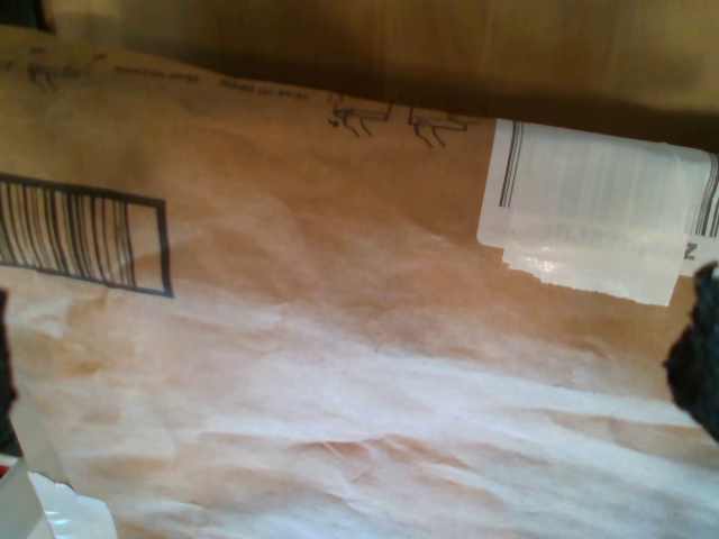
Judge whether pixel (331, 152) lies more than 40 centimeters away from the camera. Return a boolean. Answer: False
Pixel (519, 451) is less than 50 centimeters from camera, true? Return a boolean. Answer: True
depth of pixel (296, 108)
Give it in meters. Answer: Approximately 0.203 meters.
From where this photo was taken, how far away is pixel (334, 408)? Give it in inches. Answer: That's 10.5 inches.
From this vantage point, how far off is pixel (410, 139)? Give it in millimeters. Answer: Pixel (410, 139) sits about 197 millimeters away.
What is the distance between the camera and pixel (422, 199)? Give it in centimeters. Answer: 20.0 centimeters or so.
